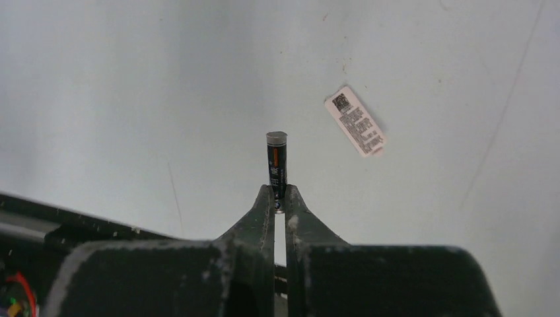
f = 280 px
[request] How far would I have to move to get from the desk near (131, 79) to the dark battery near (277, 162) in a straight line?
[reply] 0.181 m
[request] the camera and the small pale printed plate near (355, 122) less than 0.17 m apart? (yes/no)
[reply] no
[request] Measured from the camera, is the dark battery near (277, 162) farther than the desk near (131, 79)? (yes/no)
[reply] no
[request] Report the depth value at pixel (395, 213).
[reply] 0.247 m
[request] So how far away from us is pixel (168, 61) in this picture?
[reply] 0.235 m
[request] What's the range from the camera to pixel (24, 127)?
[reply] 0.263 m
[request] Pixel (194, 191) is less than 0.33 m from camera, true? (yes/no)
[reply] yes
